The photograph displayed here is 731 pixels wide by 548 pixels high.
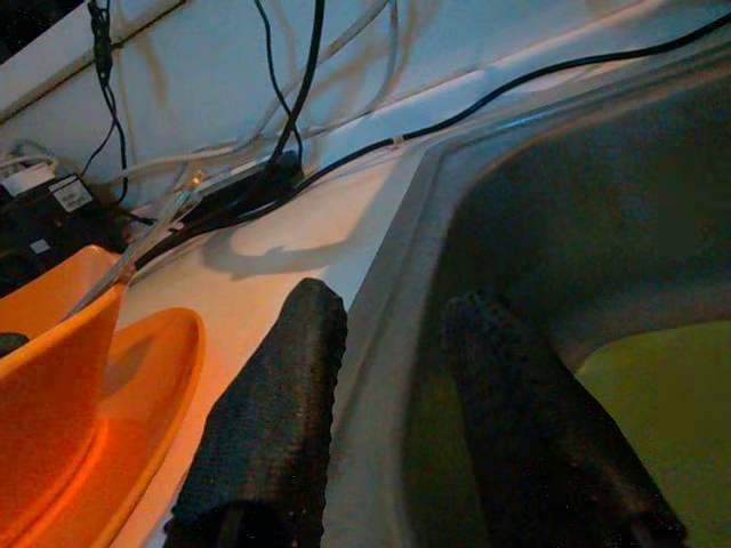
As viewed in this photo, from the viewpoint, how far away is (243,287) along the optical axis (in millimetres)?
303

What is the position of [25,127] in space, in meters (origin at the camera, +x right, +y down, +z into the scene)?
(-0.443, -0.181, 0.584)

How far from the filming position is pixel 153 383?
0.234 m

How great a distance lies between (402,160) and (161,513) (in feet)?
0.994

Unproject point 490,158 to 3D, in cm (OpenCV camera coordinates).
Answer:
(8.2, -7.3, 30.4)

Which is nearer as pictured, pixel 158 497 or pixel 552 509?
pixel 552 509

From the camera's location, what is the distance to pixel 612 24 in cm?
34.5

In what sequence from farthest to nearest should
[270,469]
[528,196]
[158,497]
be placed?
1. [528,196]
2. [158,497]
3. [270,469]

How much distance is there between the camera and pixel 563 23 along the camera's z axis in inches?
14.31

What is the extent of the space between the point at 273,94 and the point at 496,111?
0.221 m

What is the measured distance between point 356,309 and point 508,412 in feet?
0.419

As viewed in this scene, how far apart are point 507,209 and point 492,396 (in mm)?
238

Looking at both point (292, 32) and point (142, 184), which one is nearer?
point (292, 32)

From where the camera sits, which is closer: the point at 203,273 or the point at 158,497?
the point at 158,497

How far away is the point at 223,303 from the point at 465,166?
186 millimetres

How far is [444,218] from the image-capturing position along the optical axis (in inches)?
10.16

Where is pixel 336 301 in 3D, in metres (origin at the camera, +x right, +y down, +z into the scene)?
(-0.007, 0.007, 0.097)

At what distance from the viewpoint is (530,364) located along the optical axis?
71 millimetres

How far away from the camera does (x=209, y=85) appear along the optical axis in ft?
1.551

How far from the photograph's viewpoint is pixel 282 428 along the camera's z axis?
6.1 centimetres

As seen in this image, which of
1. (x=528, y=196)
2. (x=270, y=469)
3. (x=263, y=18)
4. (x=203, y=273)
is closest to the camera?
(x=270, y=469)

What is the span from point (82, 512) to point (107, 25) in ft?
1.410

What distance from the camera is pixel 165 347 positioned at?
9.76 inches
